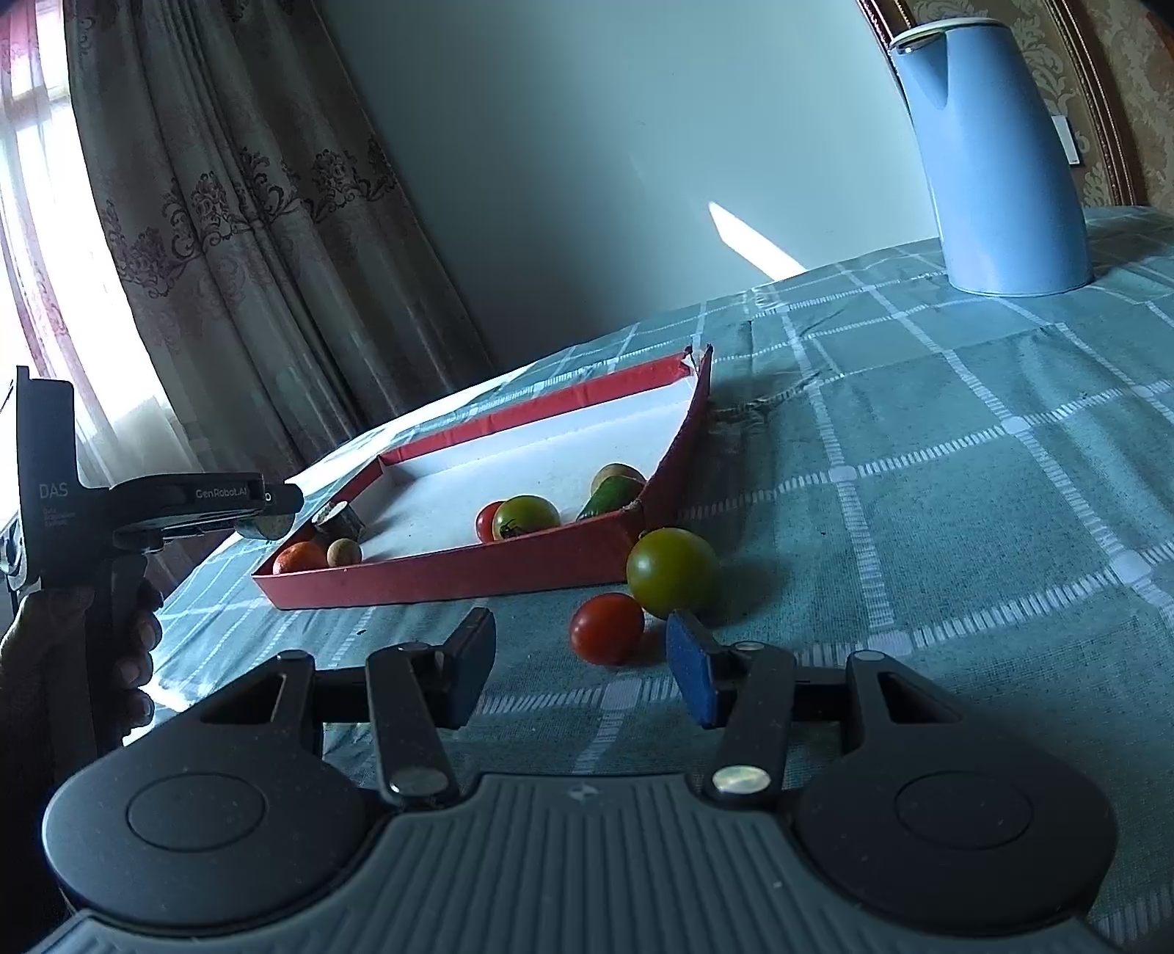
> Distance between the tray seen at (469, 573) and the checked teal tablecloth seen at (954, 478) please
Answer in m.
0.223m
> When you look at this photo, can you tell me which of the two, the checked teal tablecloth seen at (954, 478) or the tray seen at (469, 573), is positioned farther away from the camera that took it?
The tray
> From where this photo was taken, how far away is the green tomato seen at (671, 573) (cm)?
18.6cm
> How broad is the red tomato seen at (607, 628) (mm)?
27mm
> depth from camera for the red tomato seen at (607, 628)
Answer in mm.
186mm
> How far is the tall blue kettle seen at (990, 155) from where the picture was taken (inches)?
10.4in
